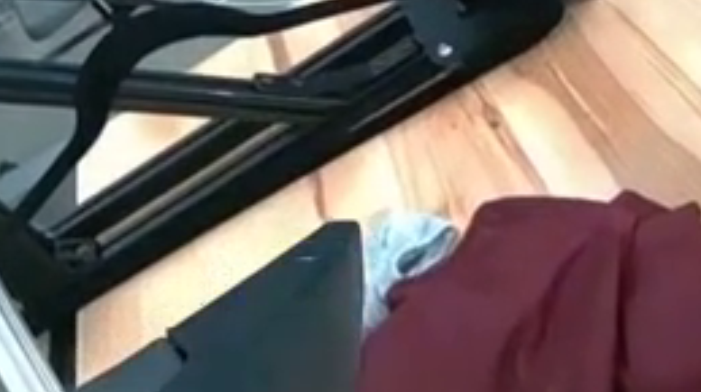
Question: If you measured from the camera, how much farther would the spot at pixel (50,309) be than the spot at pixel (334,296)?
1) 525 mm
2) 261 mm
Answer: 1

Question: Looking at this photo, what's the depth of the spot at pixel (106,144)?
1) 707 mm
2) 416 mm
3) 144 mm
4) 244 mm
Answer: 1

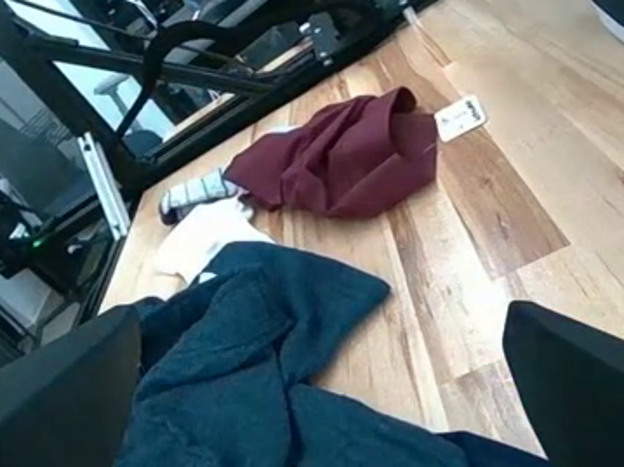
Question: If you measured from the camera, how much farther would the spot at pixel (51,207) be than the spot at pixel (237,302)?
1) 1893 mm
2) 7556 mm
3) 3782 mm
4) 947 mm
Answer: 1

Question: Looking at this photo, what's the depth of the spot at pixel (362,460)?
1) 240 mm
2) 447 mm
Answer: 1

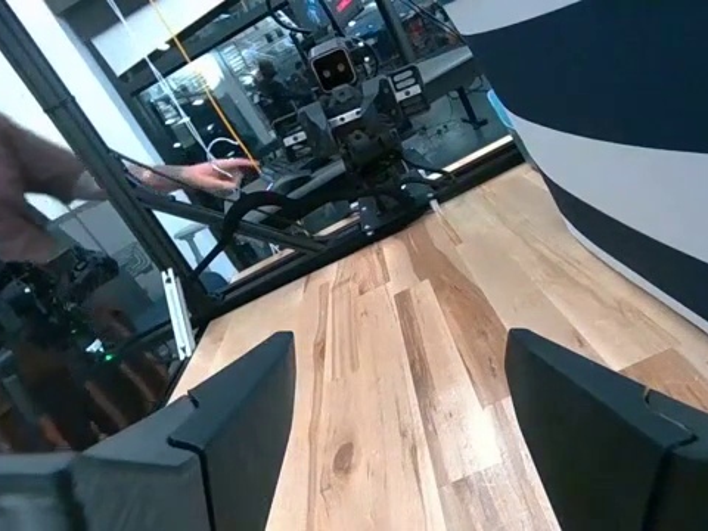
Question: Looking at this photo, what's the depth of the spot at pixel (645,33)?
1) 179 mm
2) 317 mm
3) 101 mm
4) 561 mm
Answer: 1

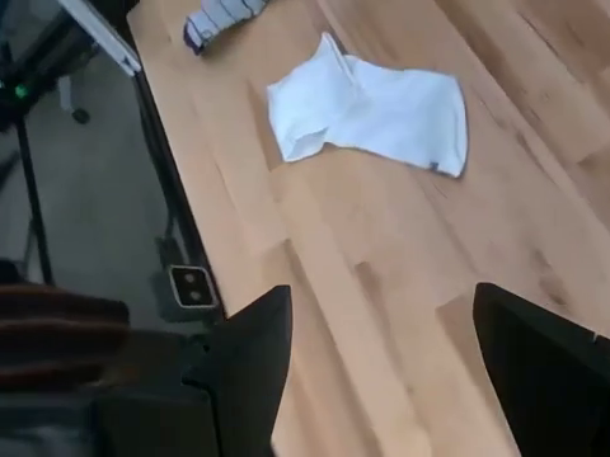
Question: Looking at this photo, what's the depth of the spot at pixel (314,47)?
1) 618 mm
2) 947 mm
3) 403 mm
Answer: 3

